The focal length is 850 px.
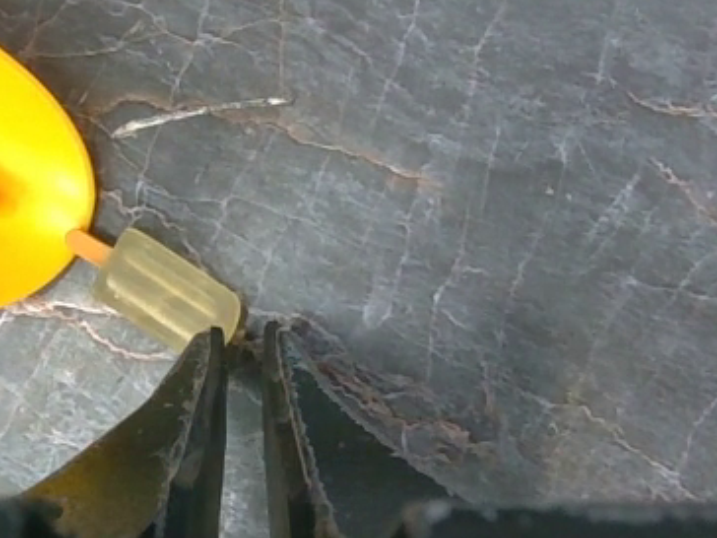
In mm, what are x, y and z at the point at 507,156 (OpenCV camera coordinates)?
(25, -19, 149)

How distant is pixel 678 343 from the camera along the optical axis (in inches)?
5.77

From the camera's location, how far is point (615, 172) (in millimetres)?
147

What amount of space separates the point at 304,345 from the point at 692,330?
0.064m

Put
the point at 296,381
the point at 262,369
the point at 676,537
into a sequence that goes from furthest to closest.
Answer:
the point at 262,369, the point at 296,381, the point at 676,537

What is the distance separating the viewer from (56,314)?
0.519 ft

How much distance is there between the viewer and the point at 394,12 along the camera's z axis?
0.150 meters

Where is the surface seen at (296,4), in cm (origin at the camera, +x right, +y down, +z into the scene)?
(-1.1, -4.7, 15.2)

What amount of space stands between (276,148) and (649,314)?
2.71 inches

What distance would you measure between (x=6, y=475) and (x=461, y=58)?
116 mm

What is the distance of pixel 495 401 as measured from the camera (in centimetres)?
15.0

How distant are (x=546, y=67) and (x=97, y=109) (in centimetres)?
8.1

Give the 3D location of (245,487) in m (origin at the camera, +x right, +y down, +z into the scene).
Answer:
(-0.021, 0.040, 0.155)

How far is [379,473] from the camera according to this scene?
86 millimetres

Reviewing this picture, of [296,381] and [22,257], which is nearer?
[296,381]

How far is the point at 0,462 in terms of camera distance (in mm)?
160

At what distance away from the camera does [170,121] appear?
0.155m

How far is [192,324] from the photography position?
152 millimetres

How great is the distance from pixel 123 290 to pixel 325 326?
38 millimetres

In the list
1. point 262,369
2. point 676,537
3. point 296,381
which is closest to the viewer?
point 676,537

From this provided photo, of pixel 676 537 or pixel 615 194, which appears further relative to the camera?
pixel 615 194

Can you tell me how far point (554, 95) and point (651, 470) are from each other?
64 millimetres

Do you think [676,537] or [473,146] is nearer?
[676,537]
